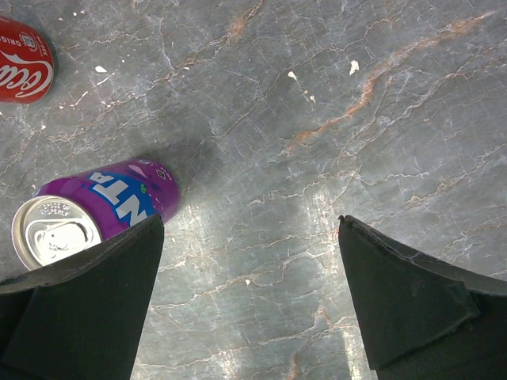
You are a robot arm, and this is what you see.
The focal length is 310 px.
distance from fingertips to the purple soda can at x=76, y=211	9.4 cm.
